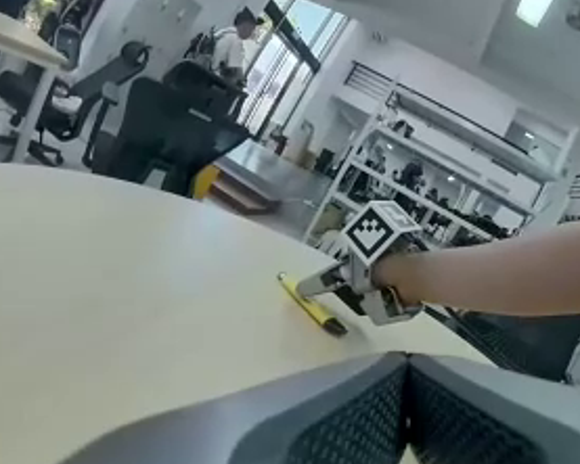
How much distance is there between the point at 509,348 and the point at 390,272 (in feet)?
3.440

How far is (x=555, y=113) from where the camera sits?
2.418m

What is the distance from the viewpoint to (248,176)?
12.983 ft

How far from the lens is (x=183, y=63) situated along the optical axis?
1.139 m

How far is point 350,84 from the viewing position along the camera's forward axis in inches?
187.70

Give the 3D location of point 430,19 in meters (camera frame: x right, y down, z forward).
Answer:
(1.384, -2.344, 2.744)

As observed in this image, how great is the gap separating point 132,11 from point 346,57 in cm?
316.9

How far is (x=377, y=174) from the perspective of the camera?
2.858 m

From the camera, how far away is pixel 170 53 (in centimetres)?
395.7

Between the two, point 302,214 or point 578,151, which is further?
point 302,214

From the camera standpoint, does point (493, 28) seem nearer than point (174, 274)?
No

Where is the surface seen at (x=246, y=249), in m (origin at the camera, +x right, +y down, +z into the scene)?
(-0.082, 0.033, 0.617)

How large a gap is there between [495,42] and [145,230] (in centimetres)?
349.2

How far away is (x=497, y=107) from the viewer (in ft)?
13.611

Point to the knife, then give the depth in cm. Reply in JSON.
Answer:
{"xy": [315, 306], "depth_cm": 50.2}

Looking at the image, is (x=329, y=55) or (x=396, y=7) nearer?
(x=396, y=7)

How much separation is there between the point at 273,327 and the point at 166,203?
0.349 metres

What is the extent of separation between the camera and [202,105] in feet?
4.000
